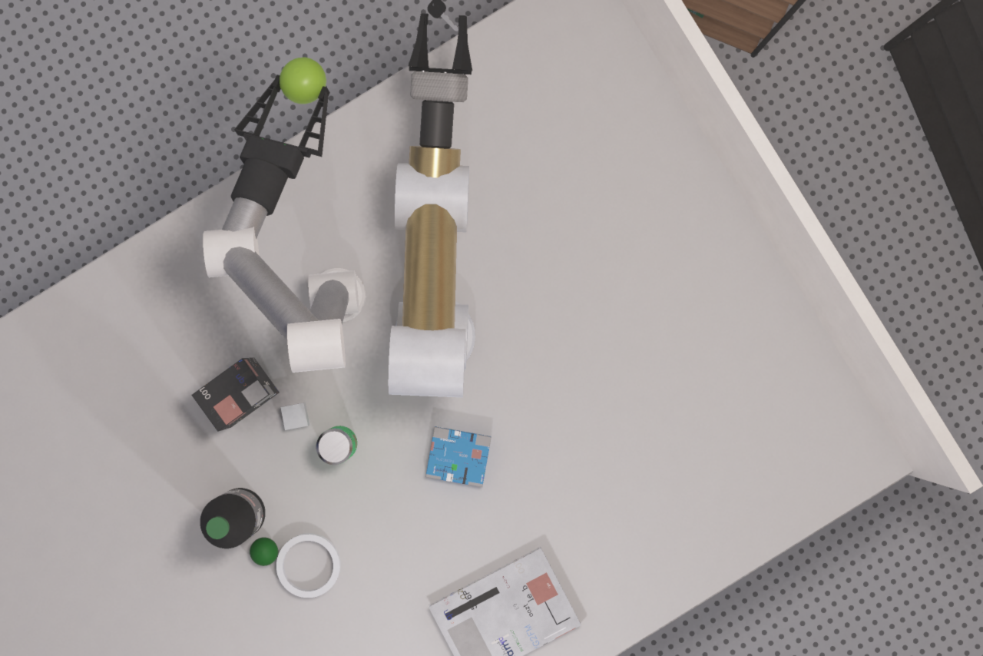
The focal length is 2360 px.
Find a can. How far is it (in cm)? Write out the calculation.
Pixel: (336, 445)
Edge pixels: (318, 454), (355, 436)
Span in pixels = √((355 − 318)² + (454 − 436)²) = 41 px
Actual span ≈ 6.0 cm
Depth = focal length × actual span ÷ span in pixels = 2360 × 6.0 ÷ 41 = 345.4 cm
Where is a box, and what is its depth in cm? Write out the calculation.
Pixel: (458, 456)
Edge pixels: (430, 451), (486, 461)
Span in pixels = √((486 − 430)² + (461 − 451)²) = 57 px
Actual span ≈ 8.6 cm
Depth = focal length × actual span ÷ span in pixels = 2360 × 8.6 ÷ 57 = 356.1 cm
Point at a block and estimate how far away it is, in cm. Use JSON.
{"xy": [295, 415], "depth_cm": 352.7}
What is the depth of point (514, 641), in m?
3.530
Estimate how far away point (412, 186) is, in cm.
326.3
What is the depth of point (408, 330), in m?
3.171
